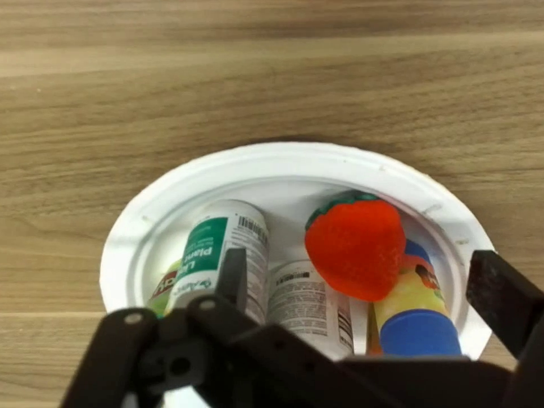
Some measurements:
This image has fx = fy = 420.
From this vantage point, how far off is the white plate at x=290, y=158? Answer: 17.6 centimeters
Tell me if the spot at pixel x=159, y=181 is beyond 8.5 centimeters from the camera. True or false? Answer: True
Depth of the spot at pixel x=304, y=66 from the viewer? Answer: 17.6 centimeters
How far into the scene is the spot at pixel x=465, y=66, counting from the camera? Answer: 17.1 centimeters
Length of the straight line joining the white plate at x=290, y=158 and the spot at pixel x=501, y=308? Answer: 9.5 centimeters
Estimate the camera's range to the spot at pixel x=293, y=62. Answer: 17.5 centimeters
